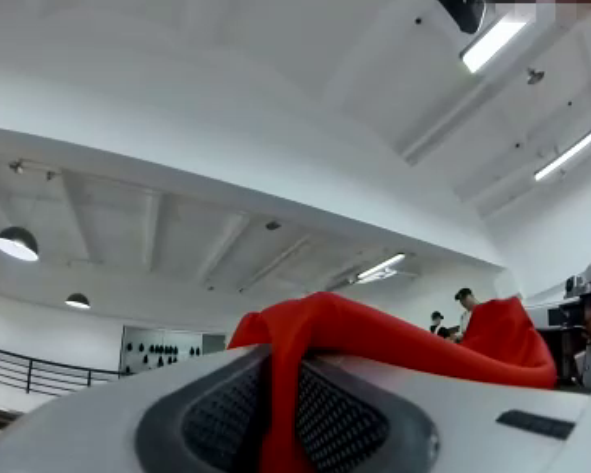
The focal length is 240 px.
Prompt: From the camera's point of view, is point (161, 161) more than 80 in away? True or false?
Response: False.

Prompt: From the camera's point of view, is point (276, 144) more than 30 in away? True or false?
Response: True.

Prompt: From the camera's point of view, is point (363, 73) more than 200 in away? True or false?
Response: False.

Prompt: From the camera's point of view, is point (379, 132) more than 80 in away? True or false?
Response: True.

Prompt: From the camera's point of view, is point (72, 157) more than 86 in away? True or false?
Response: False.

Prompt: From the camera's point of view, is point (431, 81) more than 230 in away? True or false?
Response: False.

